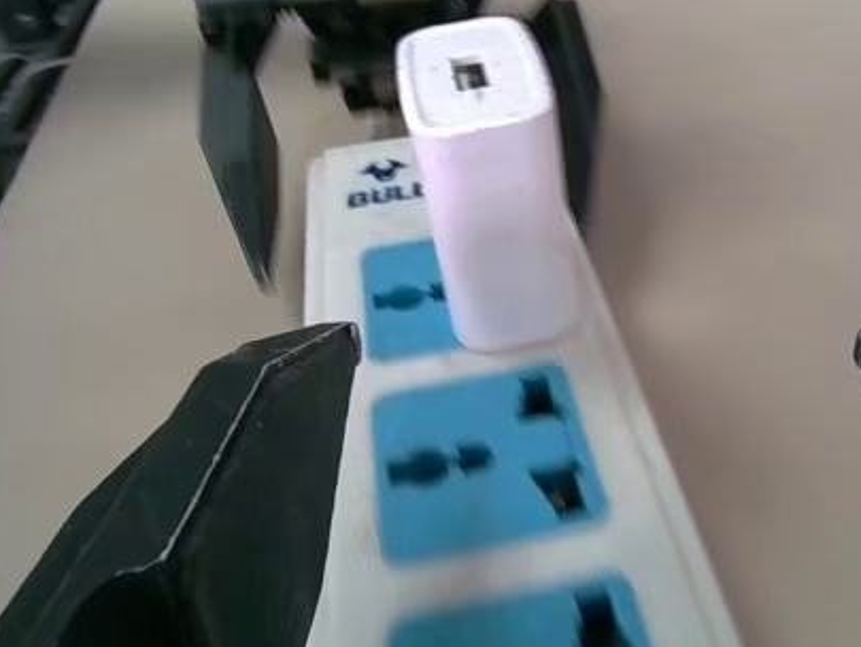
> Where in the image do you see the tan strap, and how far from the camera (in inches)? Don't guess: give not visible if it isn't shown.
not visible
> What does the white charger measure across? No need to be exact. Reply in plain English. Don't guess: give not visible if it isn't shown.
Roughly 1 in.
